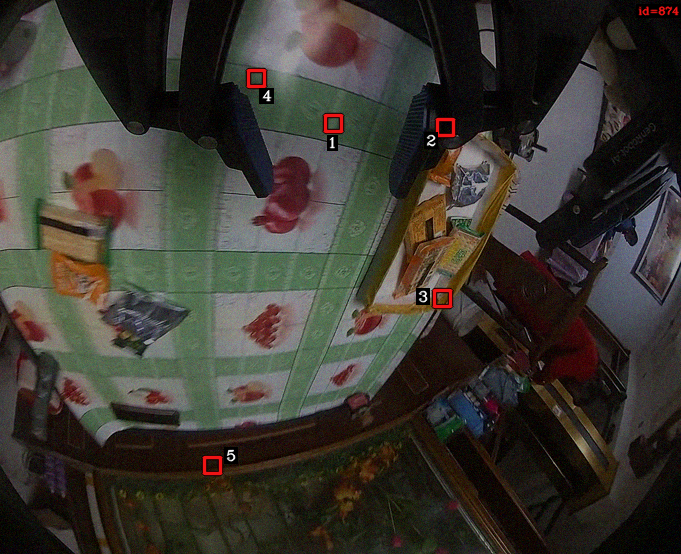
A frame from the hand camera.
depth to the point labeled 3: 18.1 inches
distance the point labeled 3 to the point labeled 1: 14.4 inches
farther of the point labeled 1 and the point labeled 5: the point labeled 5
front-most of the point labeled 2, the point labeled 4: the point labeled 2
